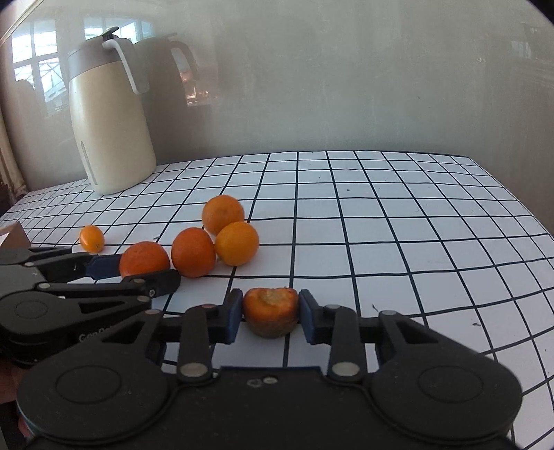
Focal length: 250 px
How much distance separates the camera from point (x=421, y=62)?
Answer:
Around 31.5 centimetres.
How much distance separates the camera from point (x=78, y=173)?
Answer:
Around 52.0 centimetres.
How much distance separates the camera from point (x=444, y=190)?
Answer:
Around 27.8 centimetres.
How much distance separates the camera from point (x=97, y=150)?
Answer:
Around 32.3 centimetres.
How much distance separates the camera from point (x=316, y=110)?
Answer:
Around 40.0 centimetres.
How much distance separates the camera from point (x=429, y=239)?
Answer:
Around 21.2 centimetres.
